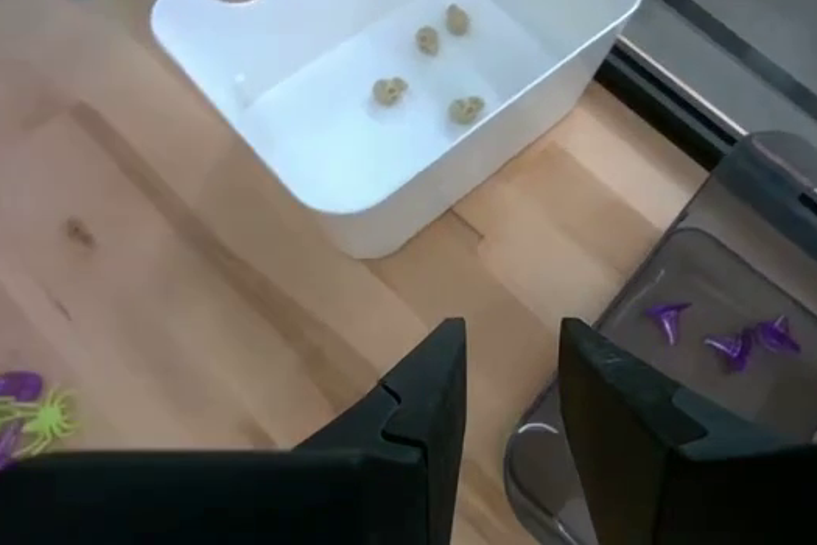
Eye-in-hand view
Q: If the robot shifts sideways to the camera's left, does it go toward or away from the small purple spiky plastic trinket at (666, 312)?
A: Away from.
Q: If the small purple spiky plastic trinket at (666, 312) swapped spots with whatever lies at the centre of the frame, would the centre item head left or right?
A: Right.
